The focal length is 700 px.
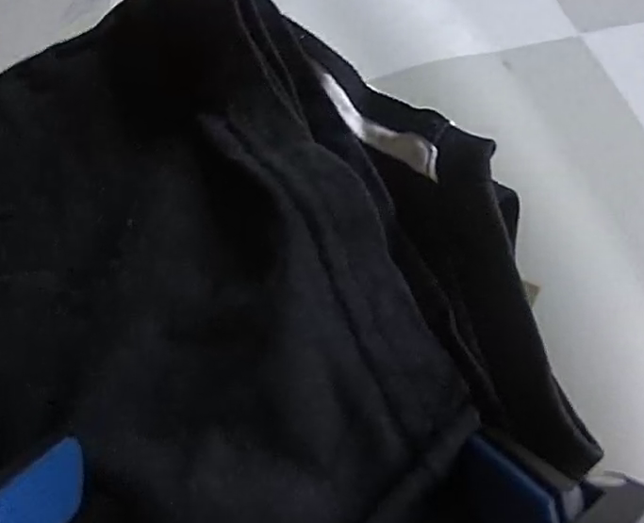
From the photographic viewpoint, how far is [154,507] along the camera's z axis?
12.6cm

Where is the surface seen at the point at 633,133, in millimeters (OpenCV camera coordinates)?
(99, -41, 206)

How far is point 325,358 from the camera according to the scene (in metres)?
0.151

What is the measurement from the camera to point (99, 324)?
167 millimetres

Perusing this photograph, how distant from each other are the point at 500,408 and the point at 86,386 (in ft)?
0.283

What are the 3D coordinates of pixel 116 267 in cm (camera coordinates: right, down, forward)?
(-5.4, 0.1, 18.0)

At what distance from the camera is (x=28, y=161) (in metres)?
0.197

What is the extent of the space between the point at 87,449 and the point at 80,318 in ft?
0.173

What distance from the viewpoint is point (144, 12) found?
19.6 centimetres

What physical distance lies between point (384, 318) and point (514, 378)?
36 millimetres

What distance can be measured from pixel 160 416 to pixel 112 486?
1.8 cm

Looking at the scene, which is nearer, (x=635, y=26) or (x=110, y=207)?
(x=110, y=207)

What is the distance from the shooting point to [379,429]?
0.447 feet

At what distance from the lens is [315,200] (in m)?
0.172

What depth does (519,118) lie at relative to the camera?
8.45 inches

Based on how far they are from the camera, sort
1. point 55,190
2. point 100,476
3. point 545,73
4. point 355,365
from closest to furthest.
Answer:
point 100,476 < point 355,365 < point 55,190 < point 545,73

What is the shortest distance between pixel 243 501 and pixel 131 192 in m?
0.100

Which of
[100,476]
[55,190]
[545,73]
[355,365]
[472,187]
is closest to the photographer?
[100,476]

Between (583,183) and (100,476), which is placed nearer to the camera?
(100,476)

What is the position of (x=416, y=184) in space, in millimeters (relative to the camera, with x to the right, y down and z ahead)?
(25, -20, 181)

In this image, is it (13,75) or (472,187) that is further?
(13,75)

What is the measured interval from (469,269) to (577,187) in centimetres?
5.5

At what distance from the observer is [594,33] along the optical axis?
0.232m
